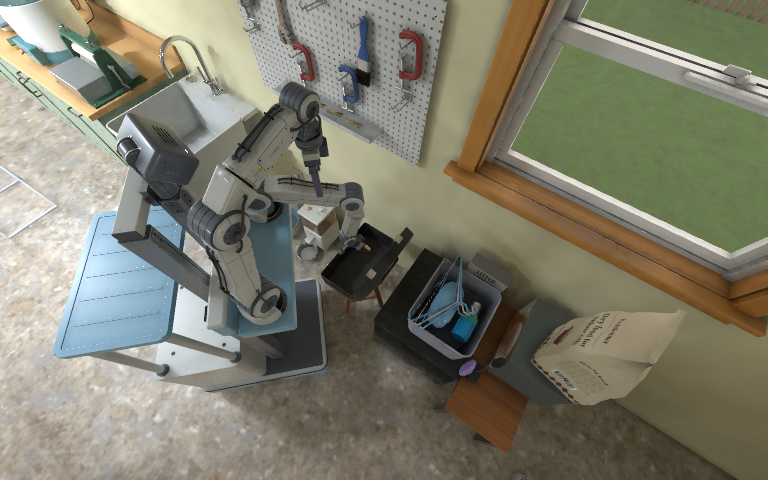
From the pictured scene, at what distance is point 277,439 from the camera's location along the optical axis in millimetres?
1772

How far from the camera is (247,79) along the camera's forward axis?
1.68m

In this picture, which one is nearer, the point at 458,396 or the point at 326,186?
the point at 326,186

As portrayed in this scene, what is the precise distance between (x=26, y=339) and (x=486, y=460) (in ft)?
9.50

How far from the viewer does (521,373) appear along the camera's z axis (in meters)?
1.34

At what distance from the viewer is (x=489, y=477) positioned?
171.9cm

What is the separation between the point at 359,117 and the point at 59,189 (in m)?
2.79

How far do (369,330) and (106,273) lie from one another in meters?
1.42

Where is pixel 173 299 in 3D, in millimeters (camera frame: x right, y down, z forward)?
(-659, 186, 986)

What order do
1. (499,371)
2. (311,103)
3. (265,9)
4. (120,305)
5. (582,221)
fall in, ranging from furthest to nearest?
(499,371), (265,9), (582,221), (120,305), (311,103)

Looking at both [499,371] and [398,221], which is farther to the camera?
[398,221]

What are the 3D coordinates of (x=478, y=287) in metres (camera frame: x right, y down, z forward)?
(0.465, 0.234, 1.551)

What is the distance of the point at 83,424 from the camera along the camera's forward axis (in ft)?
5.83

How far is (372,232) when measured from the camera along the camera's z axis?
72.34 inches

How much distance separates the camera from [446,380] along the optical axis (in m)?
1.66

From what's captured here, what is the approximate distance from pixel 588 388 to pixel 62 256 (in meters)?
3.27

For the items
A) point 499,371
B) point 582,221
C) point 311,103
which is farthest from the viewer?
point 499,371

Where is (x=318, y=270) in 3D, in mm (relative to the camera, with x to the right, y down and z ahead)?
(-473, 220, 2274)

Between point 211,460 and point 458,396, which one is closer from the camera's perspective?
point 458,396

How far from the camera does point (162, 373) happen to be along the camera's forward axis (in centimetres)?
133.7

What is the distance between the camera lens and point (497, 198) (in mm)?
1163

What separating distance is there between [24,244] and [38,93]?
3.900 feet

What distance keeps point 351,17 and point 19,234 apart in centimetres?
299.5
